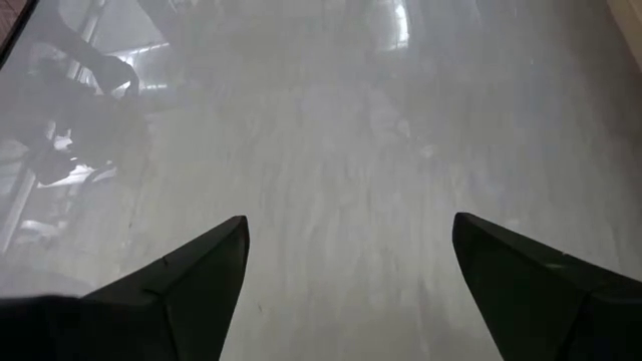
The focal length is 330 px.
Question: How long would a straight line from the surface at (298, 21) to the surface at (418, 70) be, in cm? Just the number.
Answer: 11.2

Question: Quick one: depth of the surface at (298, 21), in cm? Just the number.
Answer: 26.8

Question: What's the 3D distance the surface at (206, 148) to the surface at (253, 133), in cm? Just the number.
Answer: 3.5

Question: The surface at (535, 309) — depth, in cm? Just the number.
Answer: 7.1

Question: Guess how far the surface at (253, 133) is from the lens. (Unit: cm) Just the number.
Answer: 22.5

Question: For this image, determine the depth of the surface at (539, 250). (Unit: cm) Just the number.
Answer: 7.6

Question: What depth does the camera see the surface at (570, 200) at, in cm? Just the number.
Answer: 16.9

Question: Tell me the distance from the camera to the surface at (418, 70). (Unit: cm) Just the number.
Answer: 22.4

